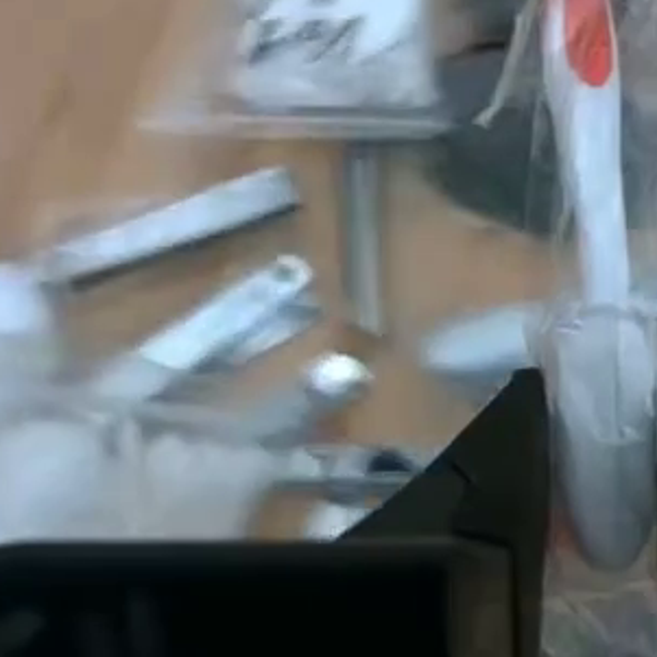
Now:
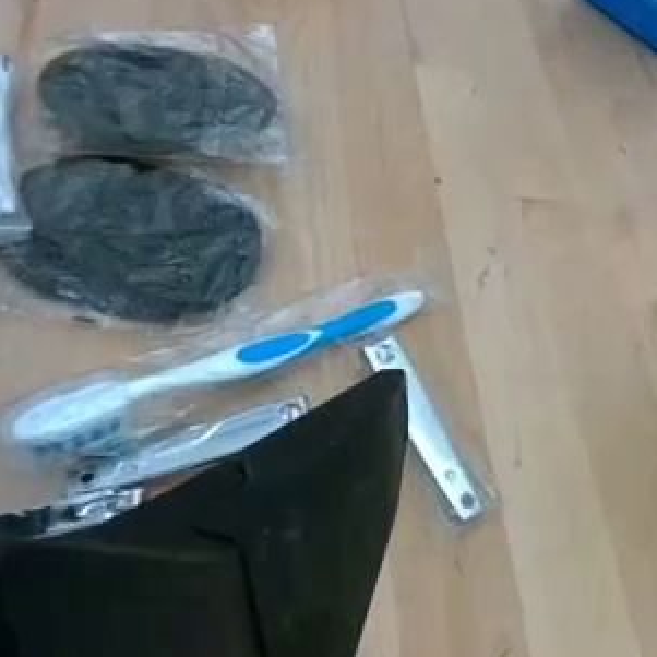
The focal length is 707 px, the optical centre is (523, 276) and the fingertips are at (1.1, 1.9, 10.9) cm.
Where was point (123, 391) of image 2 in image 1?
[526, 325]
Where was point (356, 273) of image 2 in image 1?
out of view
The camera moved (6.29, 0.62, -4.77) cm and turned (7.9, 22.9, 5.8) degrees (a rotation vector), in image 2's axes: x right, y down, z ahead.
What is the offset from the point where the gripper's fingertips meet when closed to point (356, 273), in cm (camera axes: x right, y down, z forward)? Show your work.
In image 1: out of view, so can't triangulate
Depth by eye ≈ 31.7 cm
Right of the camera = (x - centre x) * depth / focal length = (356 - 523) * 31.7 / 707 = -7.5 cm
Down from the camera = (y - centre y) * depth / focal length = (273 - 276) * 31.7 / 707 = -0.1 cm
Offset = (right, down, depth) - fingertips = (-7.5, -0.1, 31.7) - (1.1, 1.9, 10.9) = (-8.6, -2.0, 20.8) cm
Is that point where the fingertips would close? no
